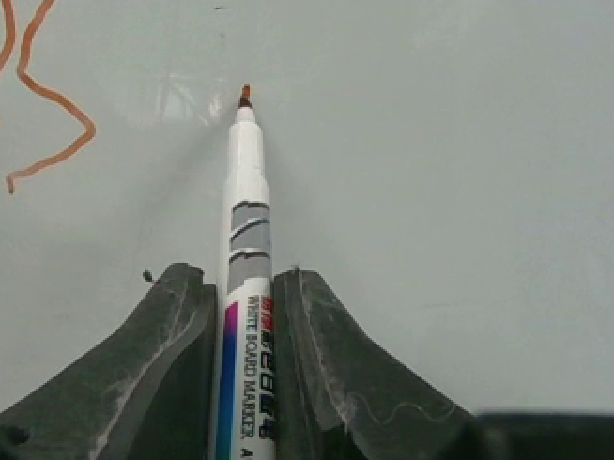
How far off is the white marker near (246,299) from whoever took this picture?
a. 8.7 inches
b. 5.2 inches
b. 5.2 inches
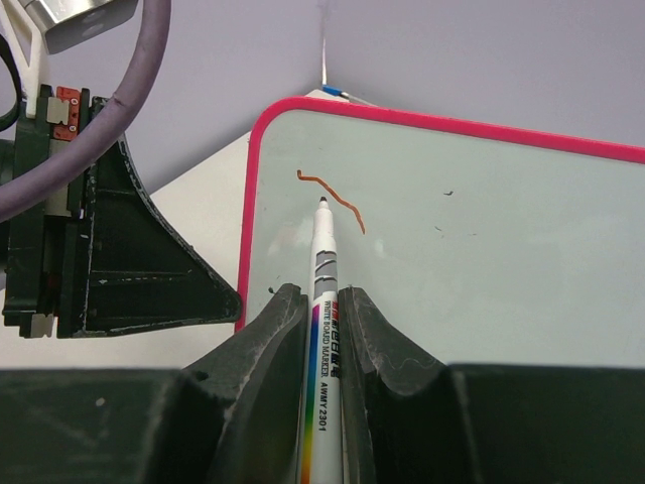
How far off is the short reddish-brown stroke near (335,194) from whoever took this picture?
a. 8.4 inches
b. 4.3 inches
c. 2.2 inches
a. 8.4 inches
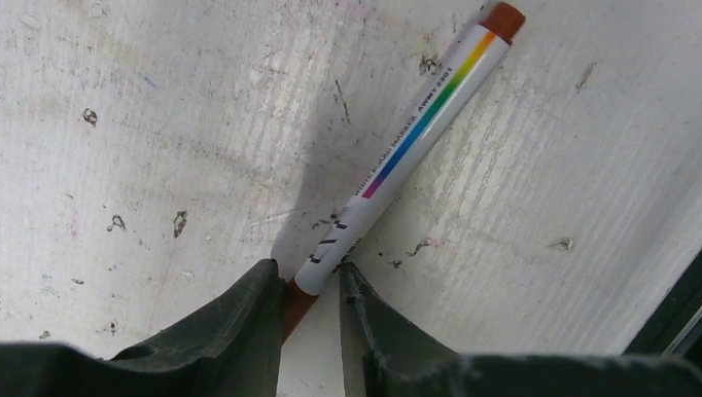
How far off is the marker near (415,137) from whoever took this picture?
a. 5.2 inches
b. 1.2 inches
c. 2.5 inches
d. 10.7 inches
a. 5.2 inches
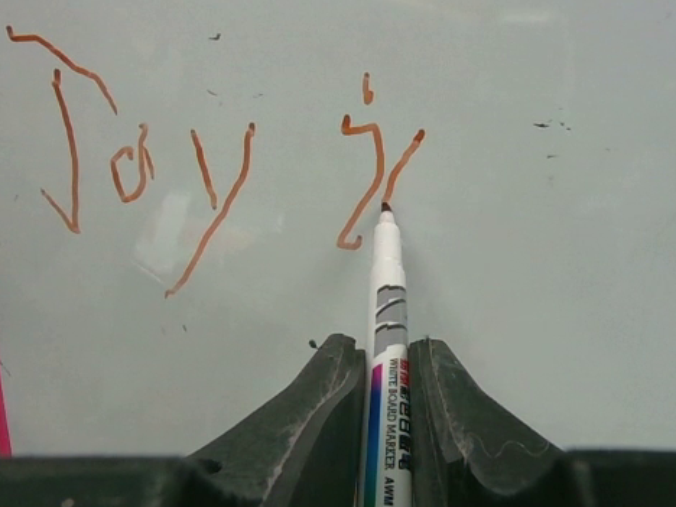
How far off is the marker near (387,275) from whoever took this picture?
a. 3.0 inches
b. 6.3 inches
b. 6.3 inches
